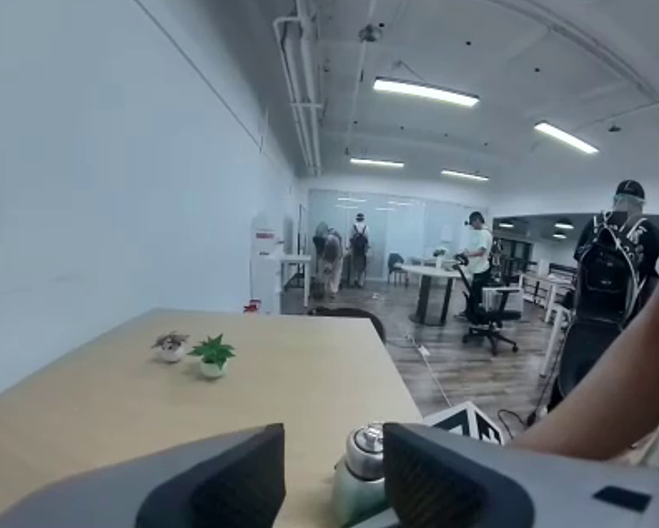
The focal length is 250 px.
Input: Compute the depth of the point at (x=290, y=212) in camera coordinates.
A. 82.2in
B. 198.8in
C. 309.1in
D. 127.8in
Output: B. 198.8in
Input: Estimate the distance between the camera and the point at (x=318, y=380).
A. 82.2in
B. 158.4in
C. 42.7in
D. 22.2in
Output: D. 22.2in
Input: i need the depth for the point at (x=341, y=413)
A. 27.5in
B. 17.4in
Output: B. 17.4in
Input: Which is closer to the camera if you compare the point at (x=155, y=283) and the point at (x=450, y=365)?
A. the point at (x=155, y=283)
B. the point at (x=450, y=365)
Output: A. the point at (x=155, y=283)
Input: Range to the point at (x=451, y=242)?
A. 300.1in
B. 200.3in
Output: B. 200.3in
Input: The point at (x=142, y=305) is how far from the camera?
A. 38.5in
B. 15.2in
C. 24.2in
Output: A. 38.5in
